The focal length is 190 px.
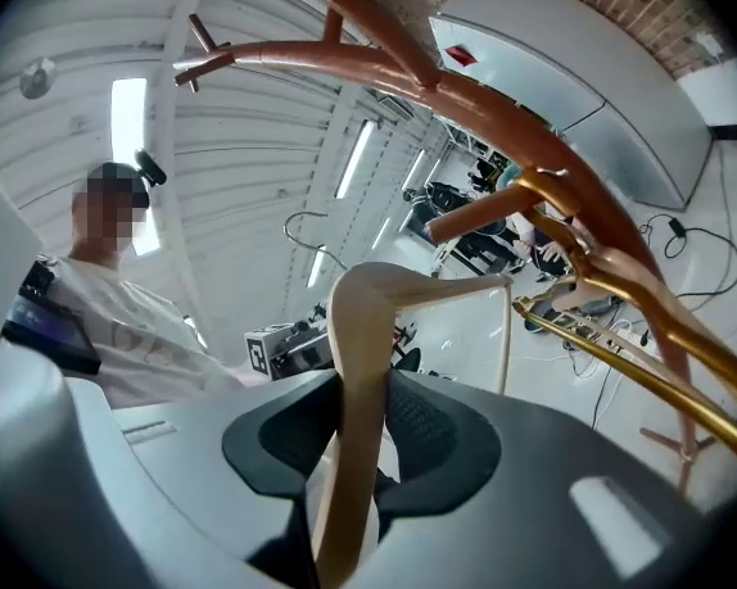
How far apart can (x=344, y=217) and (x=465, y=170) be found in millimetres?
3760

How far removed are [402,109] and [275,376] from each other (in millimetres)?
3781

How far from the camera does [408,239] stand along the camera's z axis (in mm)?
5142

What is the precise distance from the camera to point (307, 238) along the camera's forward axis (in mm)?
3293

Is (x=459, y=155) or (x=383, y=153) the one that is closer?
(x=383, y=153)

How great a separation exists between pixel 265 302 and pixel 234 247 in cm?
182.2

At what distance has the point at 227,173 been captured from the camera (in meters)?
1.407

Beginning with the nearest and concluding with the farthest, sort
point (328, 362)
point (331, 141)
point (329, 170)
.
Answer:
point (328, 362)
point (331, 141)
point (329, 170)

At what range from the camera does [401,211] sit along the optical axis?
15.978 ft

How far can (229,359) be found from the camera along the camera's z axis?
3.675 meters

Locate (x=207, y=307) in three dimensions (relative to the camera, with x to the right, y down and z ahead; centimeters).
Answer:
(-233.8, 23.7, 232.7)

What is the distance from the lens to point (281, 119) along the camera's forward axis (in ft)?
4.652

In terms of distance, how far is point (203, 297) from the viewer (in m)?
2.147

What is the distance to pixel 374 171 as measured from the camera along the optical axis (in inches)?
148.17

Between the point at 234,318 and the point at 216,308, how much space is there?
65.0 cm

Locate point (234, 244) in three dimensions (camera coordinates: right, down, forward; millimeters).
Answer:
(-1712, -611, 2102)

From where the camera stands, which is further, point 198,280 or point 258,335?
point 198,280

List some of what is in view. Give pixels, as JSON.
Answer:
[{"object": "gold hanger", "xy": [670, 390]}, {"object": "stand", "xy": [487, 94]}]
